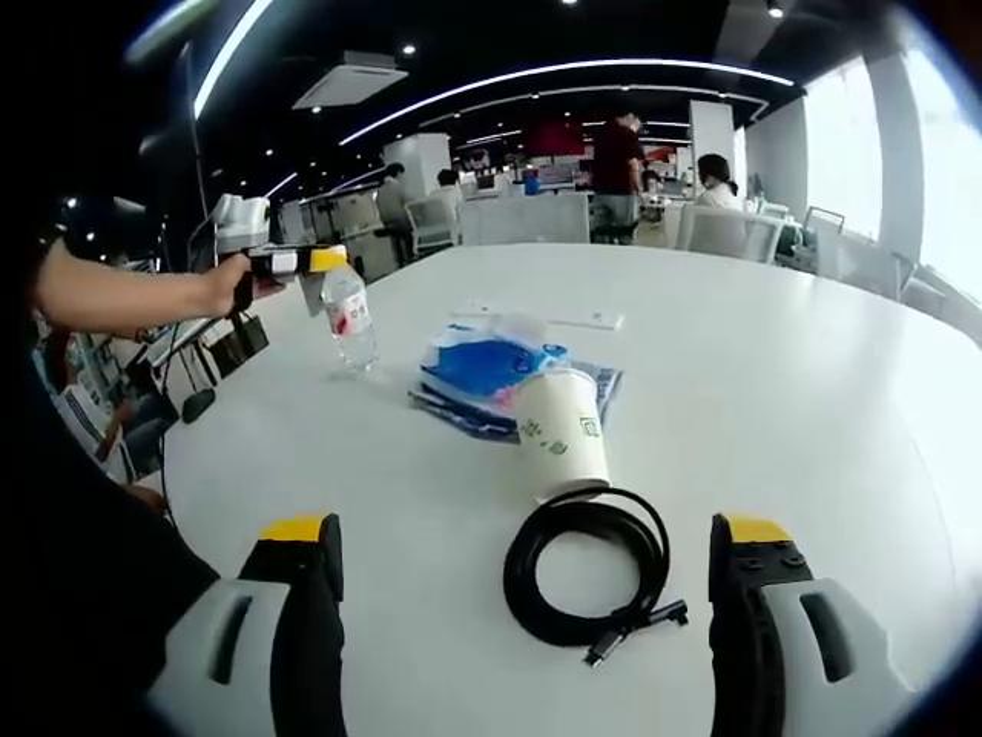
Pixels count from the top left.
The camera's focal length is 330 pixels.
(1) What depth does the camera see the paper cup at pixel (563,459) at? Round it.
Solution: 20 centimeters, roughly.
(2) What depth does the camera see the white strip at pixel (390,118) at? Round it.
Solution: 355 centimeters, roughly.
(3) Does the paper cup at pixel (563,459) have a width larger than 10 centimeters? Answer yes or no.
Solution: no
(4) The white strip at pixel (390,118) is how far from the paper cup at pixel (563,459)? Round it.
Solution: Best guess: 554 centimeters.
